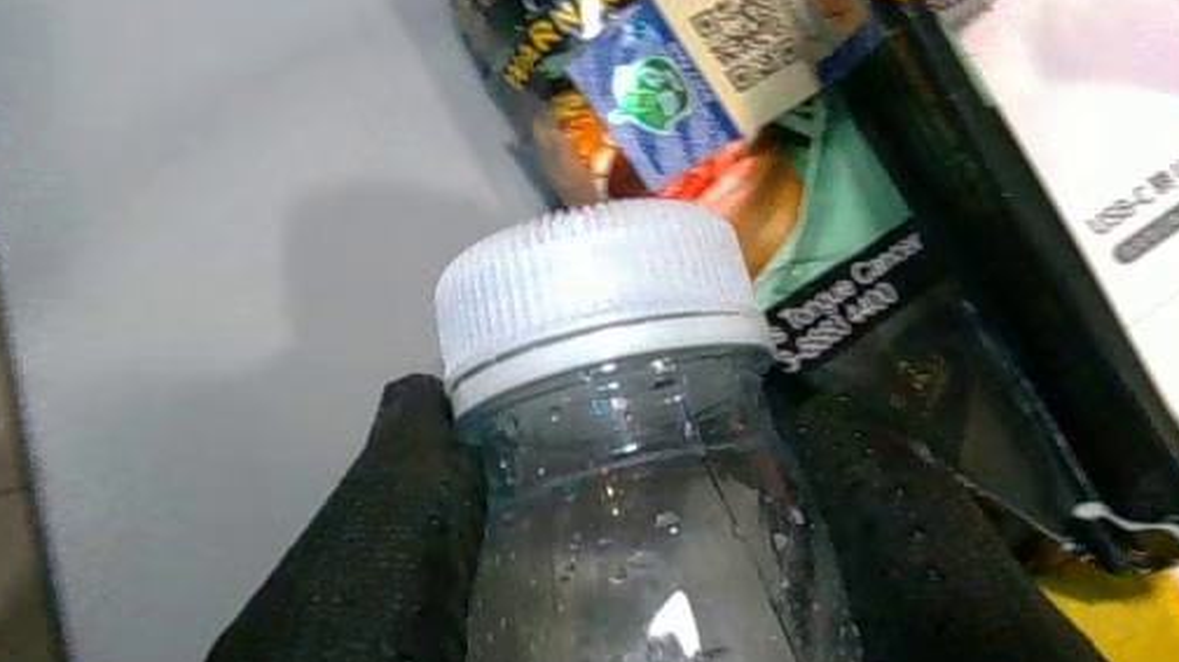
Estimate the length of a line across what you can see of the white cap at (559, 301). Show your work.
Real size ≈ 3.1 cm
Endpoints: (439, 327), (743, 262)
Apparent size = √((743 - 439)² + (327 - 262)²) = 311 px
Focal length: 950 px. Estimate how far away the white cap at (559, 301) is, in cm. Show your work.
Depth = focal length × real size / apparent size = 950 × 3.1 / 311 = 9.5 cm
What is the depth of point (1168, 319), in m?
0.106
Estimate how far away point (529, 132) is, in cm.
11.7
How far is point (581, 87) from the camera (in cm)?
10.9
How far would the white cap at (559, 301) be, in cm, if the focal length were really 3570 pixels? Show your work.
Depth = focal length × real size / apparent size = 3570 × 3.1 / 311 = 35.6 cm
